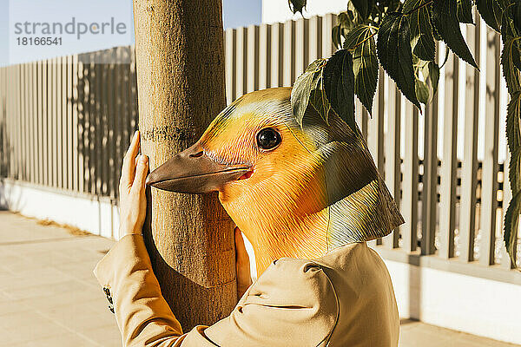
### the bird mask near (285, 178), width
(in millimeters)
279

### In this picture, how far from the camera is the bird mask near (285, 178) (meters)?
1.502

